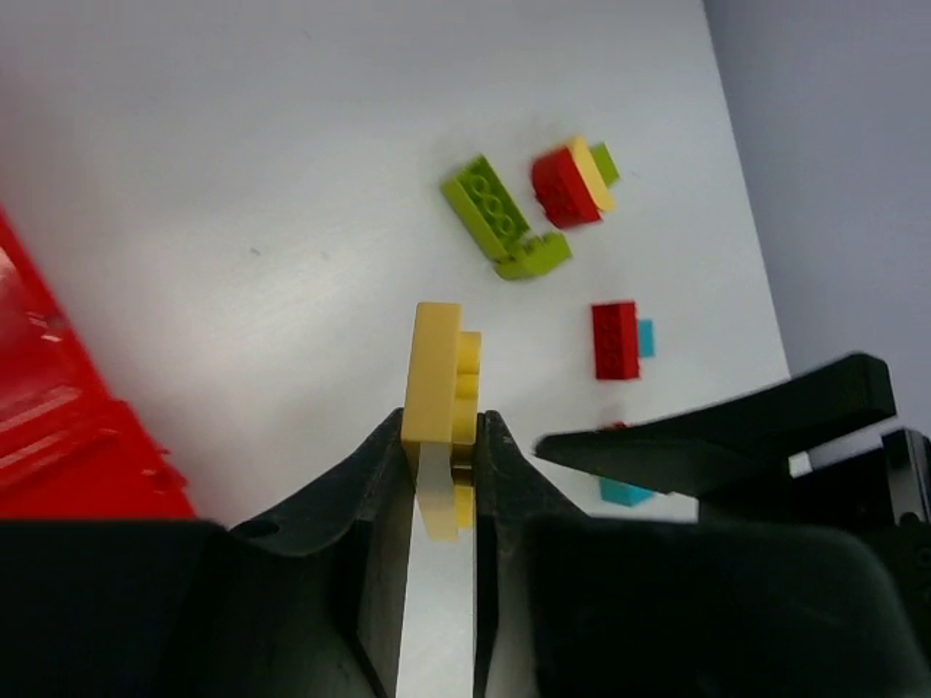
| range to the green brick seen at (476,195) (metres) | 0.375 |
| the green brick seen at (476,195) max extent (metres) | 0.063 |
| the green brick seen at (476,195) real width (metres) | 0.038 |
